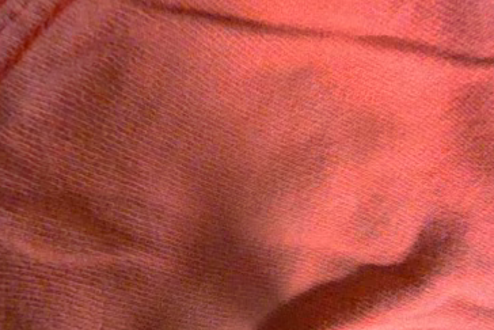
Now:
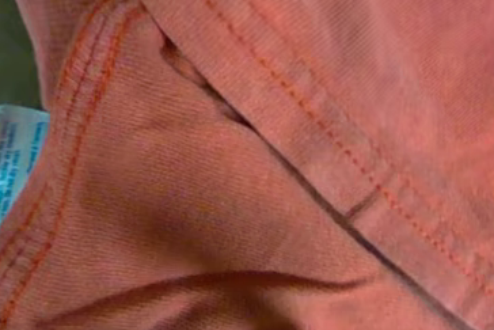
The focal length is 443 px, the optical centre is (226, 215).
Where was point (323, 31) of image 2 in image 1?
out of view
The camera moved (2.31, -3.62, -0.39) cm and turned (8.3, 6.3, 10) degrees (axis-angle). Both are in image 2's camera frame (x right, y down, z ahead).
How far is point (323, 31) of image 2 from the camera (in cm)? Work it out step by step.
Match in image 1: out of view, so can't triangulate
Estimated depth ≈ 9.5 cm
